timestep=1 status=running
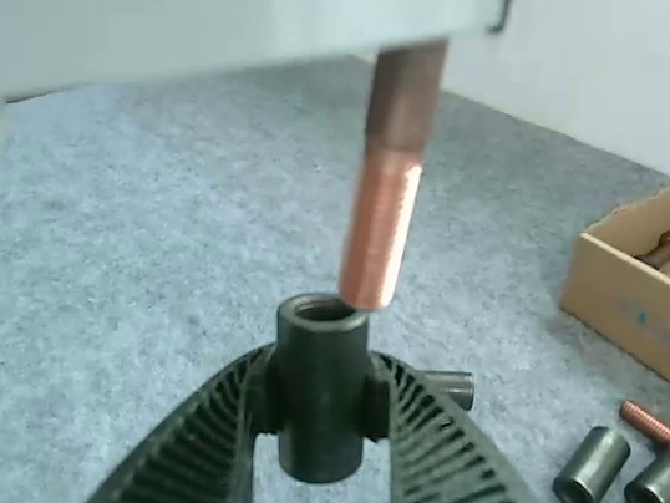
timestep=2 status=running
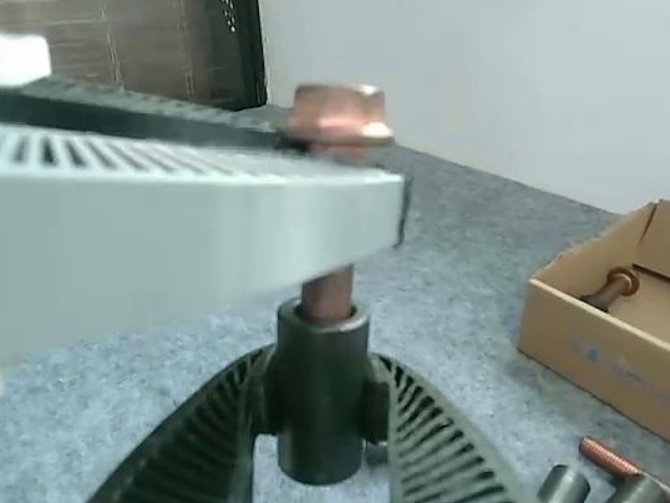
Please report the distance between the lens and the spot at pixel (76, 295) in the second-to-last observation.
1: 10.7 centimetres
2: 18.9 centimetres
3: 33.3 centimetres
3: 33.3 centimetres
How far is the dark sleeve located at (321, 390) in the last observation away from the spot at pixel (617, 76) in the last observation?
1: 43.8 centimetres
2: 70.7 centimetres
1: 43.8 centimetres
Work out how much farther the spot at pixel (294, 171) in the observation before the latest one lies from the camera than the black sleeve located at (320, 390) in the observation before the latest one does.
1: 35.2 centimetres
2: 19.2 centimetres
1: 35.2 centimetres
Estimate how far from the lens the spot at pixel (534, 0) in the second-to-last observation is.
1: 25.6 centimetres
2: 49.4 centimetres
2: 49.4 centimetres
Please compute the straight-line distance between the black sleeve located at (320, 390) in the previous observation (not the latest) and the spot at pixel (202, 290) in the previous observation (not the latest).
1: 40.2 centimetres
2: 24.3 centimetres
2: 24.3 centimetres
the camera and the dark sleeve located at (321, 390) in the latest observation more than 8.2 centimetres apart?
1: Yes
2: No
1: Yes
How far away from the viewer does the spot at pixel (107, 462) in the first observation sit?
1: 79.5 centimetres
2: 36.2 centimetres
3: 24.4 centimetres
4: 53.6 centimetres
3: 24.4 centimetres
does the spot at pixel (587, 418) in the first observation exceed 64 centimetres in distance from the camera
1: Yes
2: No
2: No
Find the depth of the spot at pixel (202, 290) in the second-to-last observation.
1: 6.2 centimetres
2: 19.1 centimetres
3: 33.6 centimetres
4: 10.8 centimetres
3: 33.6 centimetres
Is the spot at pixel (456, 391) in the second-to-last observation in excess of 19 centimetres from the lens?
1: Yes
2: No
1: Yes
